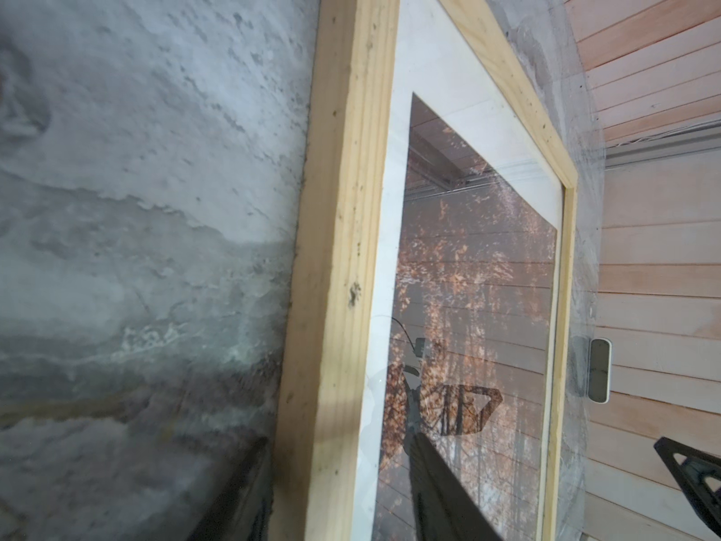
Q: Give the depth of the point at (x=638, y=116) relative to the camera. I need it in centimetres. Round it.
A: 56 centimetres.
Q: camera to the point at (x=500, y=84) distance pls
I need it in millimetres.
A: 195 millimetres.
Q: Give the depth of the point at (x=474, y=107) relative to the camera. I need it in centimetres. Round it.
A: 18 centimetres.
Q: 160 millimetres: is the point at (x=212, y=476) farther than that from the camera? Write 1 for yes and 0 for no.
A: 0
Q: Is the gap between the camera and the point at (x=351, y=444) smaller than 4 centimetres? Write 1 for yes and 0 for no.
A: 0
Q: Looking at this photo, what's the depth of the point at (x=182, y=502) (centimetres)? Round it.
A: 8 centimetres.
